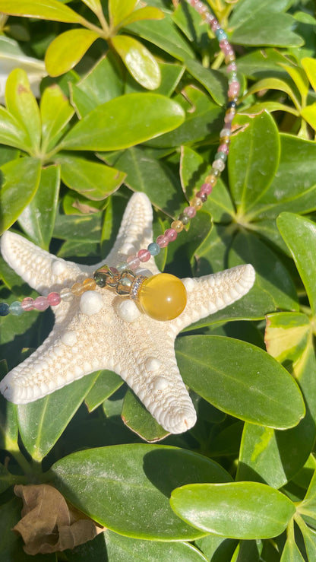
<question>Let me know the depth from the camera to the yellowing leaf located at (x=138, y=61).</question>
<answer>0.226 metres.</answer>
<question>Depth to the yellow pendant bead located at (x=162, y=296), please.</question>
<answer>0.199 metres.</answer>
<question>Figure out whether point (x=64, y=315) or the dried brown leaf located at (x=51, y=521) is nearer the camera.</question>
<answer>The dried brown leaf located at (x=51, y=521).</answer>
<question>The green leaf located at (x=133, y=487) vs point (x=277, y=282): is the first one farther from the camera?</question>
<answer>No.</answer>
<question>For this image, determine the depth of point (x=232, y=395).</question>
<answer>0.195 metres.</answer>
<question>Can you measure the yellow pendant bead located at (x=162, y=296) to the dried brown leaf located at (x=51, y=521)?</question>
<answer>0.070 metres.</answer>
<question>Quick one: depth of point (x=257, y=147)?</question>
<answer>0.228 metres.</answer>
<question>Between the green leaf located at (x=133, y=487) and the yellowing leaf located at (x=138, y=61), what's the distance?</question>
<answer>0.137 metres.</answer>
